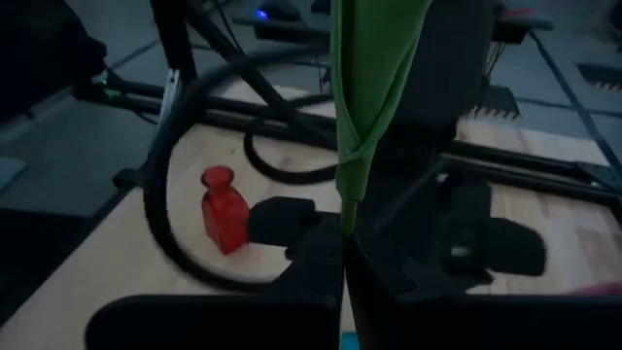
more remote of the red vase at pixel (224, 210) and the folded green leaf at pixel (374, 79) ... red vase
the red vase at pixel (224, 210) width (real) (millimetres) ... 53
real distance the red vase at pixel (224, 210) to the folded green leaf at pixel (374, 79) (millimetres) ... 324
